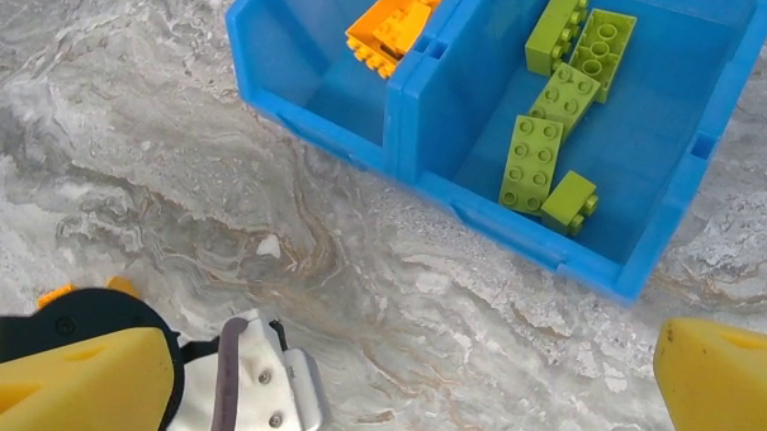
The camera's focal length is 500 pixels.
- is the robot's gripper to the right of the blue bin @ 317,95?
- Yes.
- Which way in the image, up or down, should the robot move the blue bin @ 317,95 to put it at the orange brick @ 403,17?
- Up.
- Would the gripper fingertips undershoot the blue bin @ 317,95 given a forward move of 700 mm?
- No.
